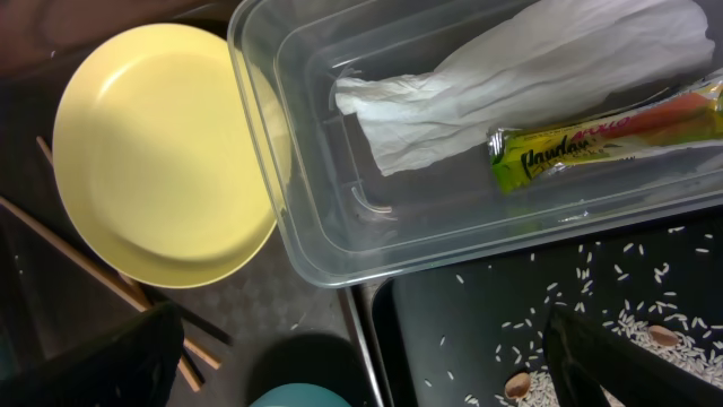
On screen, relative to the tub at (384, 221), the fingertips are lower.
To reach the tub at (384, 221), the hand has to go right.
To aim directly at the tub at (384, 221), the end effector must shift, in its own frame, down.
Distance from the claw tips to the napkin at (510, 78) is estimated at 7.3 inches.
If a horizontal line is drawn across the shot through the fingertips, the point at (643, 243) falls above it.
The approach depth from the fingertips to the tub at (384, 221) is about 6.0 inches.
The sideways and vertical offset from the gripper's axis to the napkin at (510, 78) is 3.5 inches to the right and 1.9 inches up.
